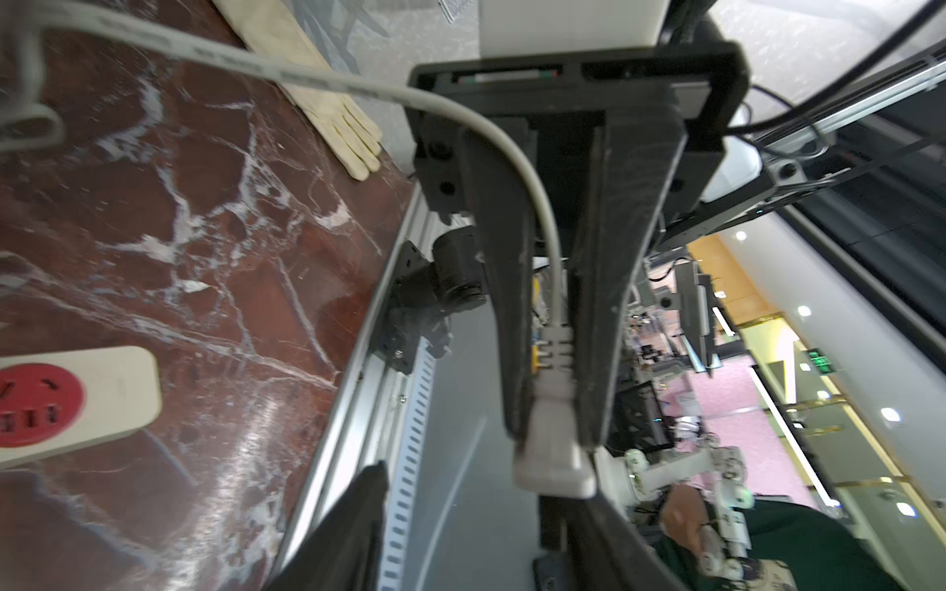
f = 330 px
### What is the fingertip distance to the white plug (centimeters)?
3.0 cm.

